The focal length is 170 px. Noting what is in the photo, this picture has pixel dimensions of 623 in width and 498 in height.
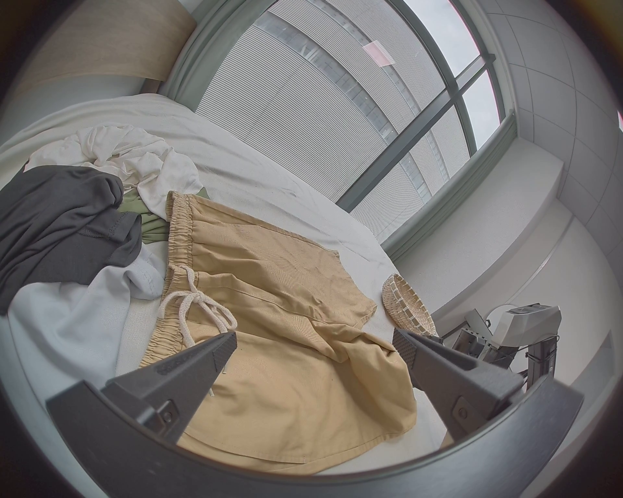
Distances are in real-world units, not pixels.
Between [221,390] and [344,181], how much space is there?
4.862ft

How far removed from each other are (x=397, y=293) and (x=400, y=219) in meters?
1.451

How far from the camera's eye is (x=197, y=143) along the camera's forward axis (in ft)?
1.400

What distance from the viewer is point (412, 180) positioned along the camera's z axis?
136.8cm

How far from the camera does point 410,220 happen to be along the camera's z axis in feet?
5.285

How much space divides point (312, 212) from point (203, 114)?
0.927 m

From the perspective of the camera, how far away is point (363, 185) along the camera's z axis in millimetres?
1333

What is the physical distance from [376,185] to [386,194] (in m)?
0.160

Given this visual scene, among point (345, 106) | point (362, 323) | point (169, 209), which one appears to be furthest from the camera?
point (345, 106)

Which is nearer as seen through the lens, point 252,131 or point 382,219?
point 252,131

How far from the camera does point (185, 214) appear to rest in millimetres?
186

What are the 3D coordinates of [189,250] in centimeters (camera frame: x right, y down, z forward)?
(-14.1, 0.2, 16.9)

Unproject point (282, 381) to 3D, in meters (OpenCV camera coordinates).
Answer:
(-0.034, 0.161, 0.170)

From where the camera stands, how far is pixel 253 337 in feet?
0.597

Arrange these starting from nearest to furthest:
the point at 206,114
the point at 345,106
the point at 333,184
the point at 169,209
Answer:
1. the point at 169,209
2. the point at 206,114
3. the point at 345,106
4. the point at 333,184

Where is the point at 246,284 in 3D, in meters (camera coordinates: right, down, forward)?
(-0.079, 0.043, 0.196)

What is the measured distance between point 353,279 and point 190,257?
1.483 ft

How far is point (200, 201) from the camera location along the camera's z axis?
0.259m

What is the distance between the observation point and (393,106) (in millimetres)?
985

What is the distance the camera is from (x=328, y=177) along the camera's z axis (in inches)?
50.99

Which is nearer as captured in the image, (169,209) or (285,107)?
(169,209)

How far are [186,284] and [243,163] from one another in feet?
1.873

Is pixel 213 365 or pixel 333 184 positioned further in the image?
pixel 333 184
